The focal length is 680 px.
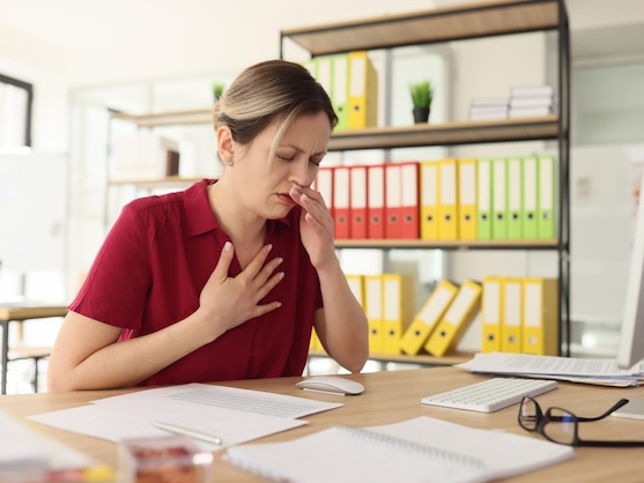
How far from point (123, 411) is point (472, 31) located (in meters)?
2.47

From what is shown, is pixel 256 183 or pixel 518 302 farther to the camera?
pixel 518 302

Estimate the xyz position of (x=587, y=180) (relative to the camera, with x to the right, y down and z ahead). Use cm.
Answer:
(155, -35, 394)

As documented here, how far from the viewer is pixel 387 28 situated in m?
2.93

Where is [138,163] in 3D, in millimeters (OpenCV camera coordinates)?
(-1214, -516, 4508)

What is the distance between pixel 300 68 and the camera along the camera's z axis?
1.39 m

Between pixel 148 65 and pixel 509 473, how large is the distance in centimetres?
540

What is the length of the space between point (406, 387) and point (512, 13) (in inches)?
79.4

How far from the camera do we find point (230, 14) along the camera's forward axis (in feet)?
16.5

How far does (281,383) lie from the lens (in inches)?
51.4

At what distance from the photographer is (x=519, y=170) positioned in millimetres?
2703

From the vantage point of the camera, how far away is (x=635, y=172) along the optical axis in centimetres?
382

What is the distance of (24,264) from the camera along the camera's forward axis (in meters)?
5.41

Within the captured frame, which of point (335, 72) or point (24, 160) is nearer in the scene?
point (335, 72)

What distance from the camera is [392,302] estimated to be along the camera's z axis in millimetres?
2897

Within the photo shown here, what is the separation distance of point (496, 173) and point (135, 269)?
1.81 m

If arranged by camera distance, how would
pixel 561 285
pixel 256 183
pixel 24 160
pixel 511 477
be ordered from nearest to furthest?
1. pixel 511 477
2. pixel 256 183
3. pixel 561 285
4. pixel 24 160

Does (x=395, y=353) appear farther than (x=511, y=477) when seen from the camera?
Yes

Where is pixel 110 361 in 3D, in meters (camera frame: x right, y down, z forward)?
(-0.37, 0.21, 1.19)

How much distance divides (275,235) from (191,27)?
167 inches

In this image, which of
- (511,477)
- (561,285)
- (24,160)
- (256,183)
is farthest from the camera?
(24,160)

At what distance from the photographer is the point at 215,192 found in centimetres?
147

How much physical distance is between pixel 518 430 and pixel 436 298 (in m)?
1.95
